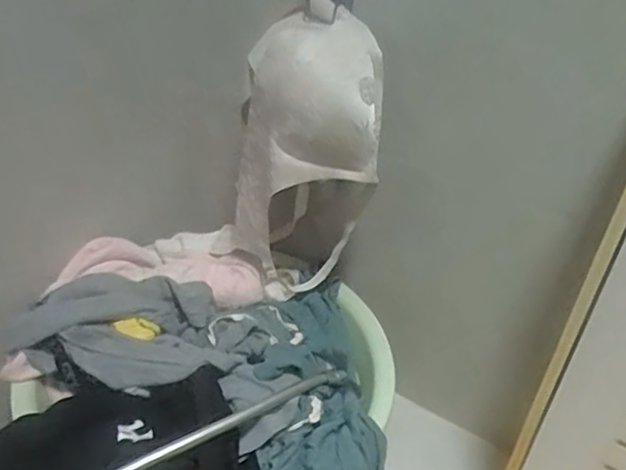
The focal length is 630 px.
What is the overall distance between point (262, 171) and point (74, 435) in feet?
1.254

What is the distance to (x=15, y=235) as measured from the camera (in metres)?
1.098

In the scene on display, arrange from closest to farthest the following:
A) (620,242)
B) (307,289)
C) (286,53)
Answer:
(620,242), (286,53), (307,289)

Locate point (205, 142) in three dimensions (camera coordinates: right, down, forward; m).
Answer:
(-0.181, -0.156, 1.069)

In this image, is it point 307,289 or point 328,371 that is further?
point 307,289

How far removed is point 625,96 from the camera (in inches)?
27.17

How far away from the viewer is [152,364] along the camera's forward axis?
2.495 feet

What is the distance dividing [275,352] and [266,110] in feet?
0.986

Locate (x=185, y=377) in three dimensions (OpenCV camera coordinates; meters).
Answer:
(-0.153, 0.171, 0.758)

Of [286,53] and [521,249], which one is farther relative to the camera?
[521,249]

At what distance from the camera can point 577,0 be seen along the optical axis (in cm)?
65.2

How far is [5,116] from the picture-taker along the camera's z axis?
857 mm

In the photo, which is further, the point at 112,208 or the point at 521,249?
the point at 112,208

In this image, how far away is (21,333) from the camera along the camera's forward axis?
763 mm

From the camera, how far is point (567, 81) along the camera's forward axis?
2.365ft

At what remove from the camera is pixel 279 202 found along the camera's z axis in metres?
0.783

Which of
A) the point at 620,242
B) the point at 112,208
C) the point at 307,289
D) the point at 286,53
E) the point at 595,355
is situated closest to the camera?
the point at 620,242

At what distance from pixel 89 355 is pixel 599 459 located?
0.581 metres

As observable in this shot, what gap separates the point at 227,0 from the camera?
794 mm

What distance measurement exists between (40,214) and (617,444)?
924 mm

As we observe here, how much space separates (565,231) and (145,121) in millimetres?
625

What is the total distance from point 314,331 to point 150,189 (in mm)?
439

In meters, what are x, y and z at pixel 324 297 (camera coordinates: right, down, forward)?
(0.016, 0.091, 0.922)
